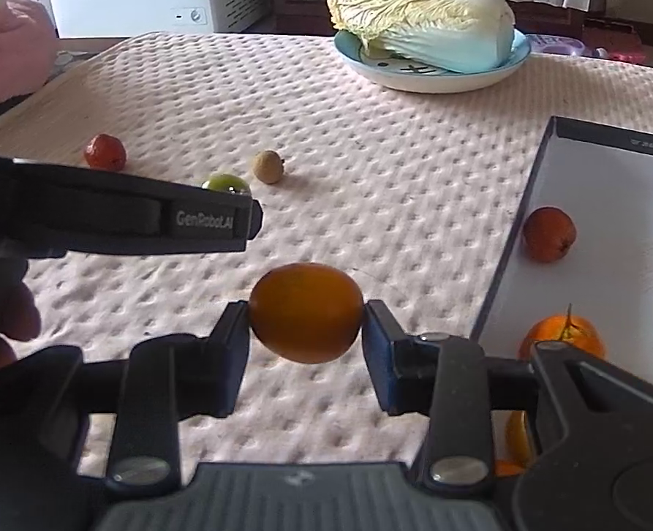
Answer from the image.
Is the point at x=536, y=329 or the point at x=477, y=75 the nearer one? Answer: The point at x=536, y=329
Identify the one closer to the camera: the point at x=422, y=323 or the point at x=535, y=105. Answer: The point at x=422, y=323
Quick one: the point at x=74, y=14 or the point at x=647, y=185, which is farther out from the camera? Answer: The point at x=74, y=14
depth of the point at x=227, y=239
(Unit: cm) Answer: 15.7 centimeters
